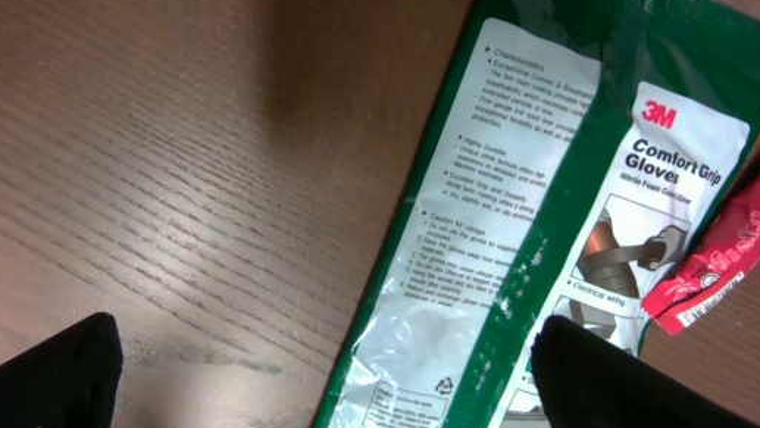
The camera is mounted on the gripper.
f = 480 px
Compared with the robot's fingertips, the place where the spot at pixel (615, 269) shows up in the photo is higher.
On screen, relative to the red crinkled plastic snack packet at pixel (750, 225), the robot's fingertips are lower.
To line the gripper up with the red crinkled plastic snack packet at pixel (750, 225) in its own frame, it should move 18.2 centimeters right and 3.6 centimeters down.
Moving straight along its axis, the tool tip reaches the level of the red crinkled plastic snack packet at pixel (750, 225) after 10.0 centimeters.
